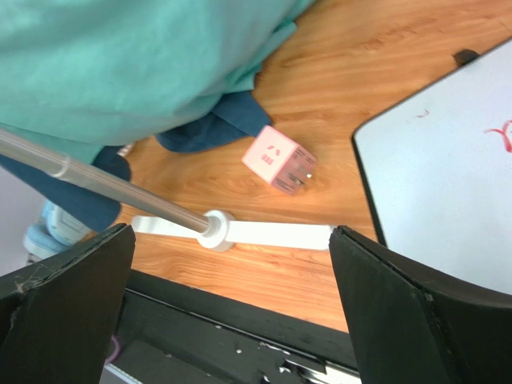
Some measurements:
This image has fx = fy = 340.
Question: In this shot, which object is farther from the gripper's fingertips, the pink plug cube at (278, 159) or the teal shirt at (88, 73)?
Answer: The teal shirt

Question: Work out the camera-relative left/right, up/down and forward/back move that takes the teal shirt at (88, 73) to the spot where the whiteboard at (465, 152) is. (Unit: cm)
Answer: 34.2 cm to the right, 10.8 cm down, 14.2 cm back

